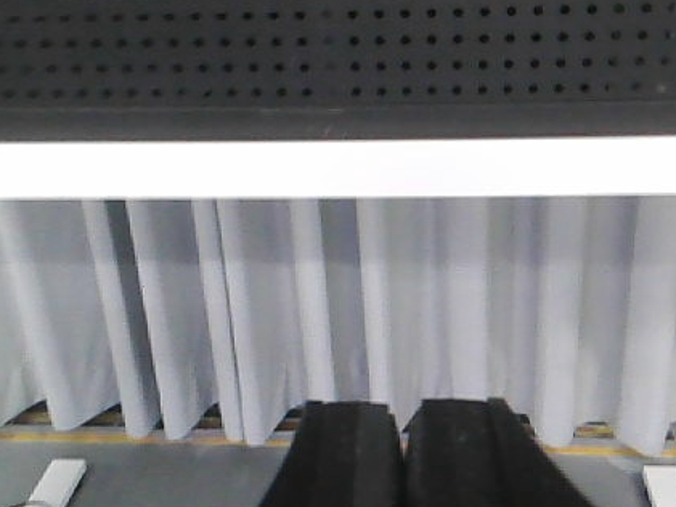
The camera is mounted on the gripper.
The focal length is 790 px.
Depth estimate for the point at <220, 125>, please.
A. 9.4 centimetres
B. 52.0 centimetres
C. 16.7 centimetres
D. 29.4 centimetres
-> B
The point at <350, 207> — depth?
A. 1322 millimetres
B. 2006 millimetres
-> A
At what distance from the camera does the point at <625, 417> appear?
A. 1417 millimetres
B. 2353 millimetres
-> A
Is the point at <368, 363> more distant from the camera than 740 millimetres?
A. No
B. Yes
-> B
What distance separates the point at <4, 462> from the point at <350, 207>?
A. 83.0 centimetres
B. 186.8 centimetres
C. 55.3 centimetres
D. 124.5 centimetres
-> A
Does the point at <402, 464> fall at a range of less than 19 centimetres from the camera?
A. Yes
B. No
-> A
